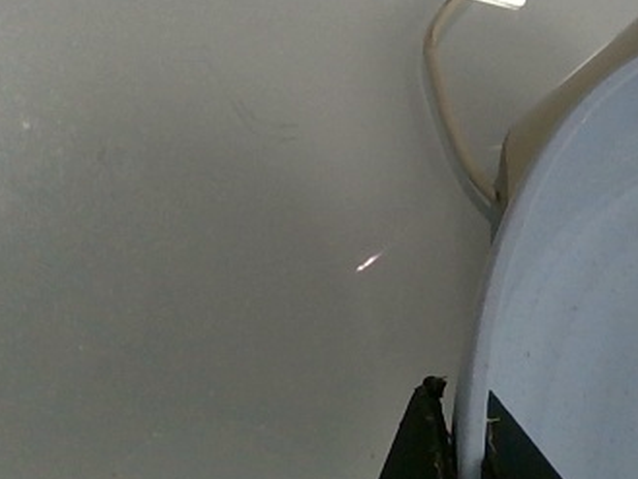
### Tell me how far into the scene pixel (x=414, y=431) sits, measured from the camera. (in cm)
Approximately 8.5 cm

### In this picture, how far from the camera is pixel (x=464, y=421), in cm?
Approximately 8.7 cm

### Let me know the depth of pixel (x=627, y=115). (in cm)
Approximately 13.3 cm

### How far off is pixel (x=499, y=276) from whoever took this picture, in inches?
Approximately 3.9 in

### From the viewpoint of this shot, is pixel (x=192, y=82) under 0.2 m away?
No

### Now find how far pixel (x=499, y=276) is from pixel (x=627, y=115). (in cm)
Approximately 5.4 cm

